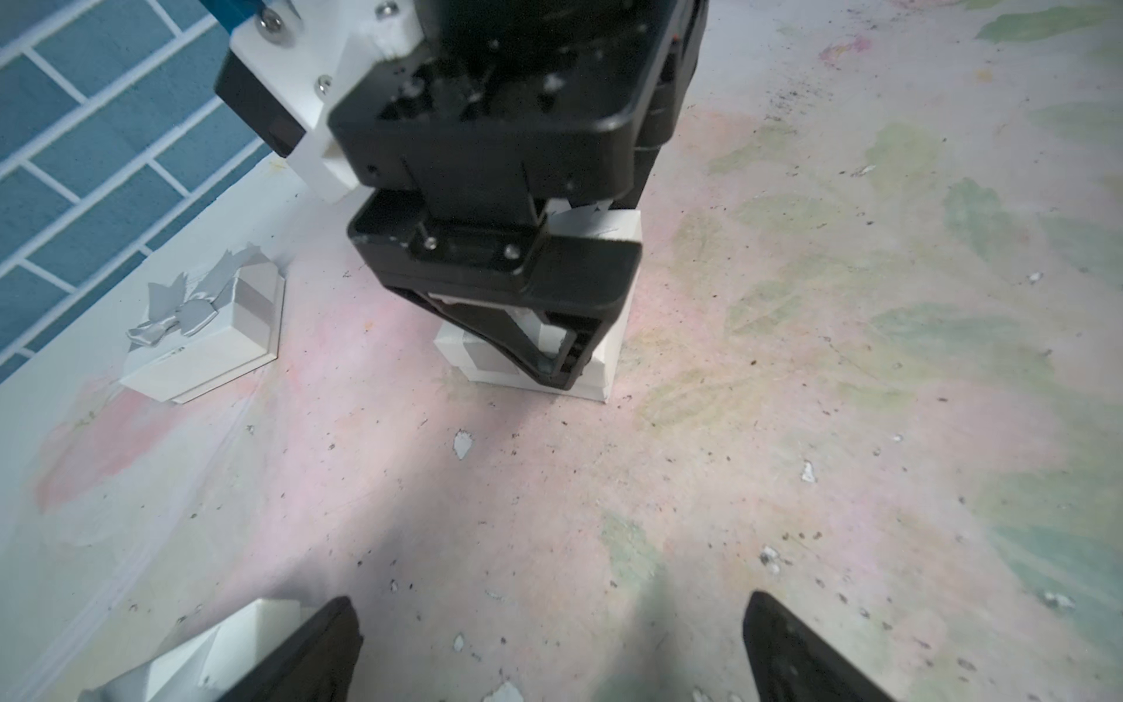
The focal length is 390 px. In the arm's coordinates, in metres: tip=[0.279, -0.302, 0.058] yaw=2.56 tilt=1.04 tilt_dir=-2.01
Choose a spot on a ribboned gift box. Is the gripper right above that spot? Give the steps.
Ribboned gift box: pixel (208, 334)
Going straight down, the gripper lands at: (582, 610)
Error right in the picture ≈ -0.195 m
Error up in the picture ≈ 0.124 m
Picture right, in the arm's axes = (cos(yaw), sin(yaw)) = (cos(2.56), sin(2.56)) = (-0.836, 0.549)
Picture up, in the arm's axes = (-sin(yaw), cos(yaw)) = (-0.549, -0.836)
Move = error right * picture right + error up * picture up = -0.195 * (-0.836, 0.549) + 0.124 * (-0.549, -0.836) = (0.095, -0.211) m
Goal = tip + move = (0.279, -0.302) + (0.095, -0.211) = (0.374, -0.513) m
Length of the move = sqrt(0.095^2 + (-0.211)^2) = 0.231 m
Lined up (within 0.02 m)? 0.231 >= 0.02, so no
